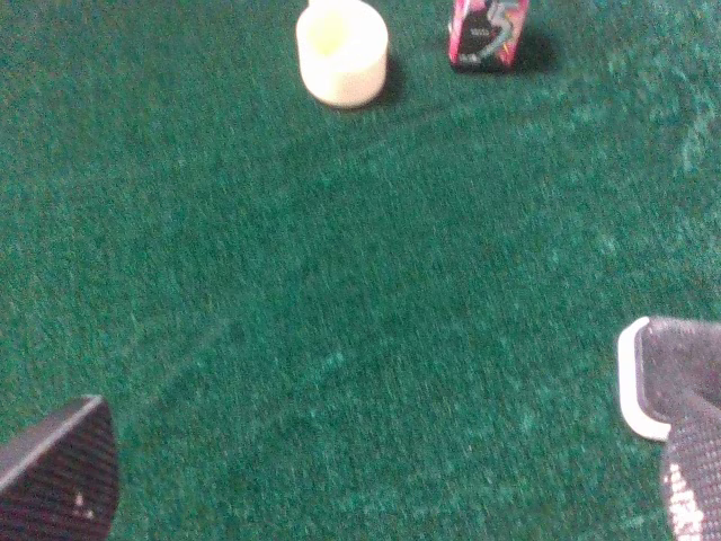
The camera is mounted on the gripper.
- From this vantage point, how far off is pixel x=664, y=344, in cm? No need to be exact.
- Around 35 centimetres.
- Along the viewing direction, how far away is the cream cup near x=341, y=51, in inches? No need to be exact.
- About 18 inches.
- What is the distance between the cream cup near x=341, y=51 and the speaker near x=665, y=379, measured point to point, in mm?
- It's about 285 millimetres.
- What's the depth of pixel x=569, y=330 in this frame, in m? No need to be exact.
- It's about 0.38 metres away.
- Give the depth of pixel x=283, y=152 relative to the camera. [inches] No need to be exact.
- It's about 17 inches away.
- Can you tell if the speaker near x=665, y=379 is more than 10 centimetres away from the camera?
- yes
